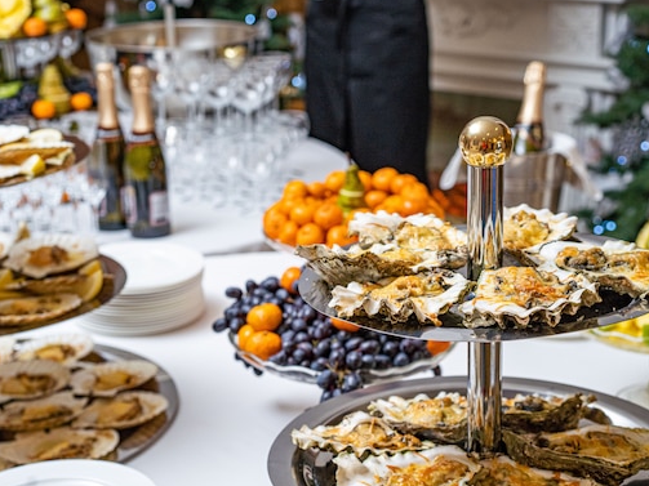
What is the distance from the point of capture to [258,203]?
2.60 metres

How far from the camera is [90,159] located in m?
2.41

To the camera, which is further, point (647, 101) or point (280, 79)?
point (647, 101)

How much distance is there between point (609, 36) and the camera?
4.33 metres

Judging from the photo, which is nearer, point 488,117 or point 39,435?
point 488,117

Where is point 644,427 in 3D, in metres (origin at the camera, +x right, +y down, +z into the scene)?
(0.34, 0.20, 1.19)

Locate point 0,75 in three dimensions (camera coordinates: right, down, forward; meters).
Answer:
(-0.97, -0.50, 3.35)

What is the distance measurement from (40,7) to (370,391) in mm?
2352

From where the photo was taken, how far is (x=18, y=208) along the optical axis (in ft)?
7.76

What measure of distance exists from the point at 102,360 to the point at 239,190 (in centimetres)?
96

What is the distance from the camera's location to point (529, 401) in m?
1.21

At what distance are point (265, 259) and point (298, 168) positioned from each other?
0.73 m

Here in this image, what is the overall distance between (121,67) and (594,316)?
1.91 m

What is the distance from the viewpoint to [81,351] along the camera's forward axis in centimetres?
175

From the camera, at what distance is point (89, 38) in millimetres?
2895

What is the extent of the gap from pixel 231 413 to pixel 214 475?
0.62 ft

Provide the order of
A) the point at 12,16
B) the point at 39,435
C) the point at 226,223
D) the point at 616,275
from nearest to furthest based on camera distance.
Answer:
the point at 616,275, the point at 39,435, the point at 226,223, the point at 12,16

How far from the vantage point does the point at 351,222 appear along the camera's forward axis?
1211 mm

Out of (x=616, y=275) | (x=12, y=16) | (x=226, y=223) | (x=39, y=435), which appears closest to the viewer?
(x=616, y=275)

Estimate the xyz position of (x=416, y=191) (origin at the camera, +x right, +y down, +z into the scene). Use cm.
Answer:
(16, -9, 200)

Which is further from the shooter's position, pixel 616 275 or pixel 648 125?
pixel 648 125

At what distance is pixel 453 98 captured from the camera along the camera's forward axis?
5.34 meters

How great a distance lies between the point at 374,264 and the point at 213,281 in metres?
1.06
